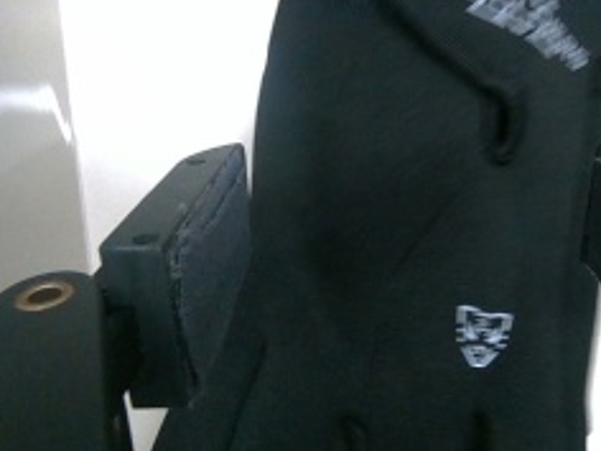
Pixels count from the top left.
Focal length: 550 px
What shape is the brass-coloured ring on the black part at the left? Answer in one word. Round
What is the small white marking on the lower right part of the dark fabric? It is a small white logo on the fabric.
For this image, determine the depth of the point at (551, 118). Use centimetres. 15.3 cm
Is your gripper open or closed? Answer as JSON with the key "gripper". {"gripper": "open"}
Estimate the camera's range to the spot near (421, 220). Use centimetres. 15.2 cm
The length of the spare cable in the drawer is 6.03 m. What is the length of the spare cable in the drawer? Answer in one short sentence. The spare cable in the drawer is 6.03 m long.
